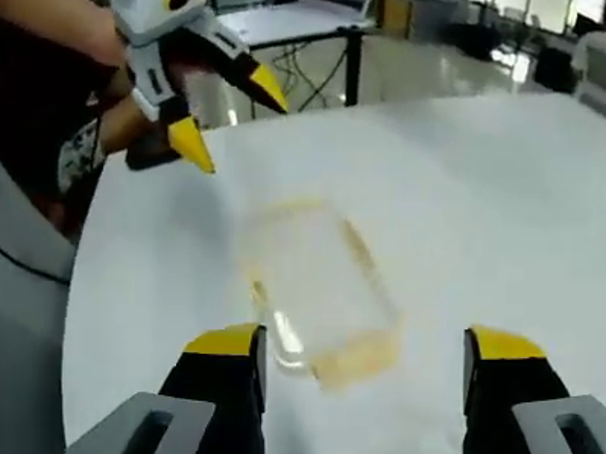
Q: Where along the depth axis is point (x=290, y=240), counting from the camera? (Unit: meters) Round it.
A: Looks like 0.32 m.
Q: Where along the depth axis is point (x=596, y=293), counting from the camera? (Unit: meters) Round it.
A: Looks like 0.23 m.
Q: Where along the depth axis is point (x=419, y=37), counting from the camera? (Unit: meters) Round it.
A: Looks like 4.06 m.
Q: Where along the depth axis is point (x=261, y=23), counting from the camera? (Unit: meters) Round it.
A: Looks like 0.53 m.
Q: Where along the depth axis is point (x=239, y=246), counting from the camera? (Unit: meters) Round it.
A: Looks like 0.32 m.
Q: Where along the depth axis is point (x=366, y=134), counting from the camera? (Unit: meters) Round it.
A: Looks like 0.47 m.
